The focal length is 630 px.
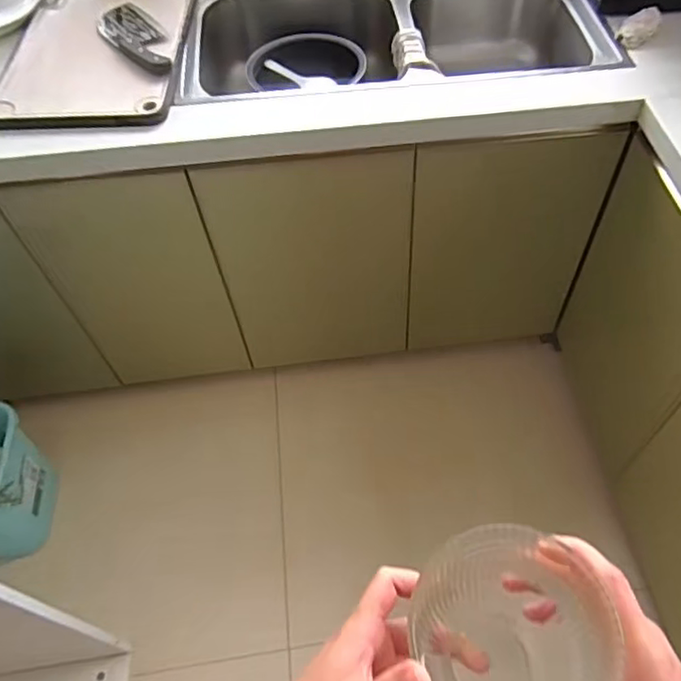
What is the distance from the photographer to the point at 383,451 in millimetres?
1603

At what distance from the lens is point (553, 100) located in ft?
3.538

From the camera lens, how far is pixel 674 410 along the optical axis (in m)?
1.089

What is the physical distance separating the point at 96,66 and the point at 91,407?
881 mm

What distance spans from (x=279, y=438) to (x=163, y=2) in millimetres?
990

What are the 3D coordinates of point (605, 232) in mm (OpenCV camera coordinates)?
(567, -232, 1286)

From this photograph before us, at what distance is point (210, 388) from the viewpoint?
1.690 m

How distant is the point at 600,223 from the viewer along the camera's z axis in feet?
4.262

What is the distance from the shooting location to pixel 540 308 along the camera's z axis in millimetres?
1648

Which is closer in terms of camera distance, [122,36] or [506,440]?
[122,36]

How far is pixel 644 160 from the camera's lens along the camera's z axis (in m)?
1.071

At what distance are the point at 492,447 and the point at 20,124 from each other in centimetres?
124.9

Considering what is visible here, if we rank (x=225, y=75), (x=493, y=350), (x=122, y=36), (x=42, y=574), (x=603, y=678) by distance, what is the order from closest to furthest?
(x=603, y=678)
(x=122, y=36)
(x=225, y=75)
(x=42, y=574)
(x=493, y=350)

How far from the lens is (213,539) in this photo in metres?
1.530

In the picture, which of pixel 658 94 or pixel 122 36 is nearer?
pixel 658 94

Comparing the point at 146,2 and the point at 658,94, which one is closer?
the point at 658,94

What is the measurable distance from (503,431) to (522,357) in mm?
217

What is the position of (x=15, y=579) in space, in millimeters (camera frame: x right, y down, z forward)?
(-718, 529, 1500)

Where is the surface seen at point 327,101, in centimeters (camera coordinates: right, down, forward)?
(-2.2, -44.9, 116.2)

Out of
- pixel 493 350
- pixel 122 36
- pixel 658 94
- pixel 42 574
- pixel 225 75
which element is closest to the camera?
pixel 658 94

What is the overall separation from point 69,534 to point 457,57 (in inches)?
55.43

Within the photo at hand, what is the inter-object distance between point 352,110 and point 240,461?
89.1cm

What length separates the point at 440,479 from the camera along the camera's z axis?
159.9 cm
